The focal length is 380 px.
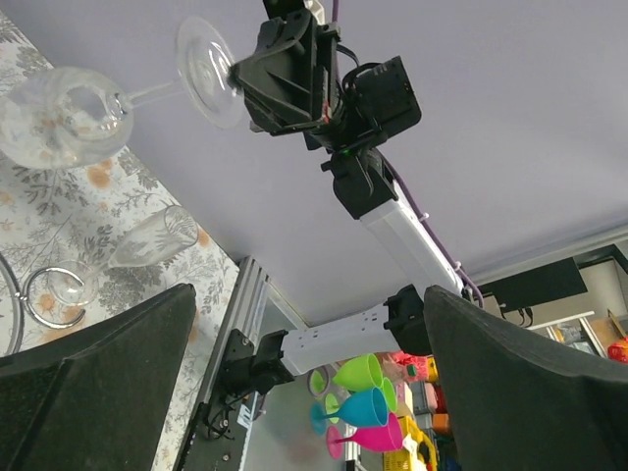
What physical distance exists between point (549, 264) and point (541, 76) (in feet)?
1.568

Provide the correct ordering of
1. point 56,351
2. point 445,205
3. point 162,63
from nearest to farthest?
point 56,351 < point 162,63 < point 445,205

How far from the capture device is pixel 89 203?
1.961 feet

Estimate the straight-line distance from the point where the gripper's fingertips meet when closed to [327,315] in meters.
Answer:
0.943

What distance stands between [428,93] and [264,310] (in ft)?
1.935

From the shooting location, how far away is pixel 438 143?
728mm

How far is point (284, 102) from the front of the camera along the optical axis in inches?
11.78

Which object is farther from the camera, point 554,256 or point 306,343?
point 554,256

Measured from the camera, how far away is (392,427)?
0.891 metres

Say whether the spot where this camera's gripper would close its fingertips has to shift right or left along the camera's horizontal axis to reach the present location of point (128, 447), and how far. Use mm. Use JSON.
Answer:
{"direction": "left", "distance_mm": 44}

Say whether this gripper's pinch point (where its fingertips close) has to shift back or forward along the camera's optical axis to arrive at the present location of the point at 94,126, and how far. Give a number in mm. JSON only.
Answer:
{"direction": "forward", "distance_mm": 107}

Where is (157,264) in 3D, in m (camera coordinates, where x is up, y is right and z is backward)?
(-0.043, -0.282, -0.674)

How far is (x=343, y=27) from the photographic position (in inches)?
24.11

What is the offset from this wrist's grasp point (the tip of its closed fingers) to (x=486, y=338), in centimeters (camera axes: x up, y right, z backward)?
(-0.5, 4.6, 5.6)

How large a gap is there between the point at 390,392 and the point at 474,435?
3.061 ft

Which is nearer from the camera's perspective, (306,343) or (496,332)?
(496,332)

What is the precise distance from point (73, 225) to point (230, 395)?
389 millimetres

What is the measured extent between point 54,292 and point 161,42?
44.5 centimetres

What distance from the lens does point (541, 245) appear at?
866 millimetres

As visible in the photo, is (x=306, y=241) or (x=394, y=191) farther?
(x=306, y=241)

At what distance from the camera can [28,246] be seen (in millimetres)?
492

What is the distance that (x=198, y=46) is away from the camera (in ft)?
0.745

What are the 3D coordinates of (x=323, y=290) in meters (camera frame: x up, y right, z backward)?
(-0.133, 0.018, -1.010)

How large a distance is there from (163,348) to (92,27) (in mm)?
738

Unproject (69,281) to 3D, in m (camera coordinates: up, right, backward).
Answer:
(-0.056, -0.343, -0.523)

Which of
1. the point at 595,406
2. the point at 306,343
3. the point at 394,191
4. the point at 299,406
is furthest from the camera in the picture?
the point at 299,406

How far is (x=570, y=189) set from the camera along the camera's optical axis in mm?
774
